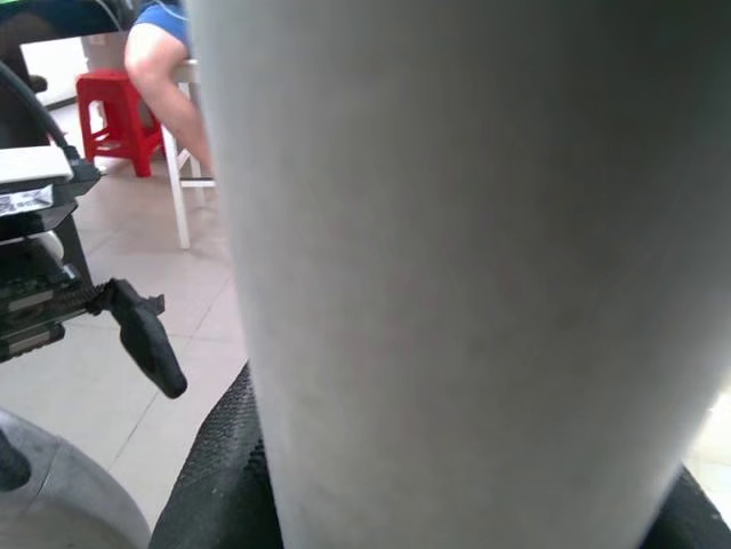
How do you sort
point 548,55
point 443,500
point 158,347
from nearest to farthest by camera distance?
point 548,55 → point 443,500 → point 158,347

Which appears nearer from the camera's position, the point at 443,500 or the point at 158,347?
the point at 443,500

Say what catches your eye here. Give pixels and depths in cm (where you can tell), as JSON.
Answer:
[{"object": "leg", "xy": [480, 263], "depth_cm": 4.6}, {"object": "red plastic stool", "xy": [115, 114]}]

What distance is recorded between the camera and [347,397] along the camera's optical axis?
55 mm

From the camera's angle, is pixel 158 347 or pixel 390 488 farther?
pixel 158 347

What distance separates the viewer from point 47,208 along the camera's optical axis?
179mm

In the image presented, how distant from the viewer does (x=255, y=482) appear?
64mm

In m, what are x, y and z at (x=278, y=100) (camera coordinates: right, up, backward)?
(-0.009, 0.017, -0.046)

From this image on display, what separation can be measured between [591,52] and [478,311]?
26 millimetres

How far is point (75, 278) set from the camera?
0.21 metres

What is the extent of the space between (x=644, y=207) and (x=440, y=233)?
0.02m

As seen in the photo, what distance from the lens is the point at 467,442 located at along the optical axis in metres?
0.06

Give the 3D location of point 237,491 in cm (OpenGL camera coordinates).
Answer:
(-1.7, -3.0, -6.2)

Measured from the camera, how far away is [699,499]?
0.210ft

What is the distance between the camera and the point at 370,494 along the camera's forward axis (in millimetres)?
62

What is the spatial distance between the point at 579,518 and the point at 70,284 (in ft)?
0.72

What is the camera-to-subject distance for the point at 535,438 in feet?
0.17
